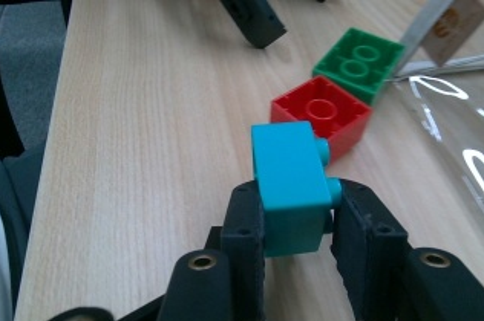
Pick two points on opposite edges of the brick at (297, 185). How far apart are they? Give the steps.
True span ≈ 3.8 cm
Edges: (290, 122), (306, 251)
Apparent span = √((306 − 290)² + (251 − 122)²) = 130 px
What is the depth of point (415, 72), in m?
0.19
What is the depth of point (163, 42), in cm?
20.1
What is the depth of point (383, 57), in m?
0.17
